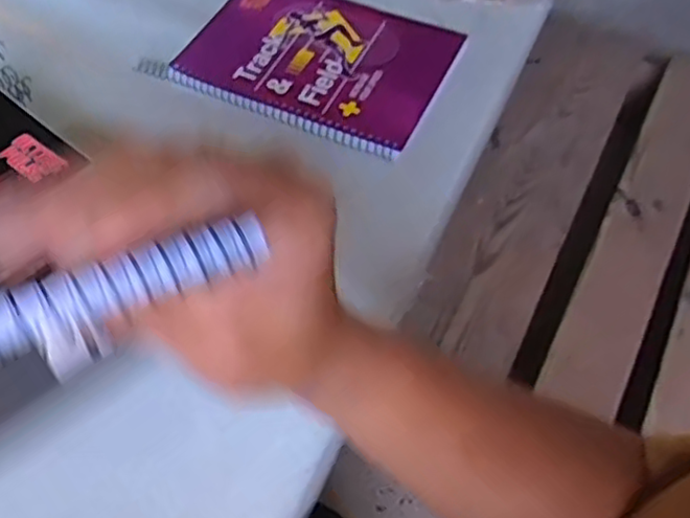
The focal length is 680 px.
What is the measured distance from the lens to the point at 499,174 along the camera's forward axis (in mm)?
1428

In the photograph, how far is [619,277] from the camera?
49.74 inches

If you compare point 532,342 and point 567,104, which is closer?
point 532,342

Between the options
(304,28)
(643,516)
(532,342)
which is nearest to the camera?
(643,516)

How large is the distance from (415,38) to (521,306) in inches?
28.14

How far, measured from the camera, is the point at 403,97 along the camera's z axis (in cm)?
54.9

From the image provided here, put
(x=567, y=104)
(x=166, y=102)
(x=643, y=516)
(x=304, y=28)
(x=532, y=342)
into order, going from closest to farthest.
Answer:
1. (x=643, y=516)
2. (x=166, y=102)
3. (x=304, y=28)
4. (x=532, y=342)
5. (x=567, y=104)

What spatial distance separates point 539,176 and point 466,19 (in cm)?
85.4

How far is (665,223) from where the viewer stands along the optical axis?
51.96 inches

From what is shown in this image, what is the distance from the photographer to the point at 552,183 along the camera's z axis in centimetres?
140.4

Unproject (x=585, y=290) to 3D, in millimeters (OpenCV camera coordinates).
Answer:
(380, 58, 1240)

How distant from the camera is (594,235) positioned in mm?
1334

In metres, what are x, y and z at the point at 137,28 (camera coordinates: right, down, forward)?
(-0.175, -0.192, 0.564)

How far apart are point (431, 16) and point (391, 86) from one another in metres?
0.10

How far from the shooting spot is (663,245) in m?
1.31

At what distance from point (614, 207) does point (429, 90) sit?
931 millimetres

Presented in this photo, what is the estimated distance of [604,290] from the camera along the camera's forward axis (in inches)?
48.89

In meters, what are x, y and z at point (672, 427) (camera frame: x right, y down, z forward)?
(0.484, 0.264, 1.162)

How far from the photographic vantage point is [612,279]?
4.117 feet

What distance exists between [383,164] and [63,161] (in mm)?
234

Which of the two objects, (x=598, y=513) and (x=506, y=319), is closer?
(x=598, y=513)

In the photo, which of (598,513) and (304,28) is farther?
(304,28)

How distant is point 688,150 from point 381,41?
106.5cm
